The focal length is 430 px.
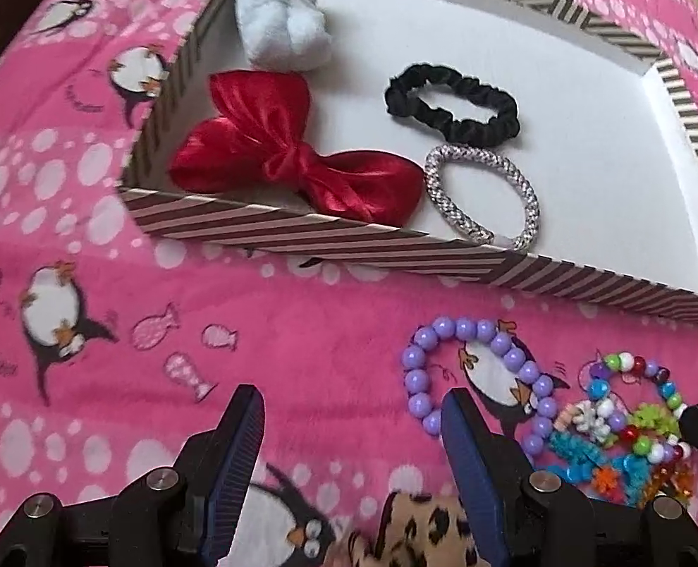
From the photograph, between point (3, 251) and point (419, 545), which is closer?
point (419, 545)

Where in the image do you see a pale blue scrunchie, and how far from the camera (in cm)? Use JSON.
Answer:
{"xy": [283, 22], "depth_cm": 18.1}

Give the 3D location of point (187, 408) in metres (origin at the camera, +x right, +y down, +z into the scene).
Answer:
(-0.060, 0.046, 0.150)

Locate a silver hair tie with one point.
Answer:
[487,194]

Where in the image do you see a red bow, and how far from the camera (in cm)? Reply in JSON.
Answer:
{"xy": [286, 159], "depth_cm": 16.6}

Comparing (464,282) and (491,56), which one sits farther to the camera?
(491,56)

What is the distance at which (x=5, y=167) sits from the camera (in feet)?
0.553

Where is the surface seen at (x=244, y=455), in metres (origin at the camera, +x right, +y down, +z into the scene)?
(-0.025, 0.041, 0.097)

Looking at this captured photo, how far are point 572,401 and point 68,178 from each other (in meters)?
0.258

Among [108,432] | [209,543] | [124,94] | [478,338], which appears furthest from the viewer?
[124,94]

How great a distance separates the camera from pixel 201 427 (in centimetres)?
14.8

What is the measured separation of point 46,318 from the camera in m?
0.152

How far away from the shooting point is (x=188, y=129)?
0.180m

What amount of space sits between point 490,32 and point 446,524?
294mm

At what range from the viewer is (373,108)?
0.211 metres

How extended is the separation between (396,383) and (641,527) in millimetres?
112

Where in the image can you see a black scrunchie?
[452,106]

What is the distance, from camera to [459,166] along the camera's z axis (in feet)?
0.672

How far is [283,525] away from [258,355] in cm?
6.5

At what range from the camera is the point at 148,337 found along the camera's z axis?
0.158 m

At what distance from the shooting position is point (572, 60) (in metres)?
0.264
